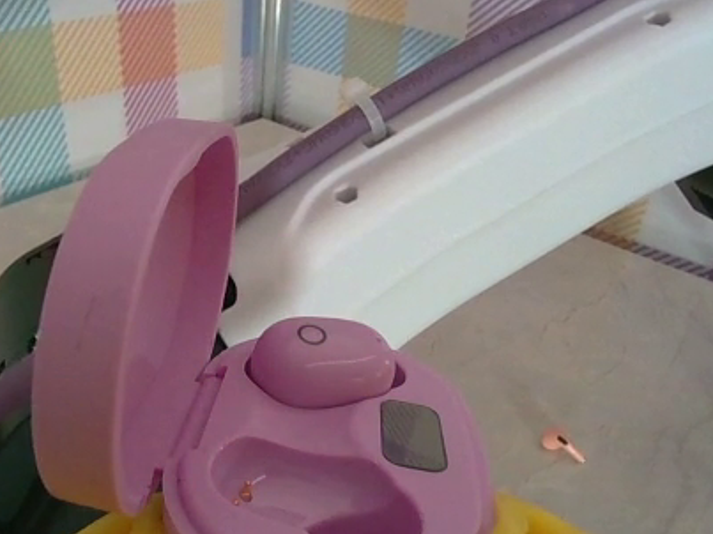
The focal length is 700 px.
**which one is more distant the lilac charging case at (335, 510) or the spot at (662, 395)
A: the lilac charging case at (335, 510) B: the spot at (662, 395)**
B: the spot at (662, 395)

**The spot at (174, 483) from the small orange earbud at (563, 446), distance?
A: 47 centimeters B: 31 centimeters**
A: 47 centimeters

**The spot at (381, 356) and the small orange earbud at (563, 446): how much farther off is the second one?
A: 24 centimeters B: 40 centimeters C: 14 centimeters D: 67 centimeters**
B: 40 centimeters

**Say the depth of the spot at (559, 34).
A: 30 centimeters B: 18 centimeters**
B: 18 centimeters

**If I'm looking through this camera, how far away is the spot at (255, 283)?
A: 24 centimeters B: 15 centimeters**
B: 15 centimeters

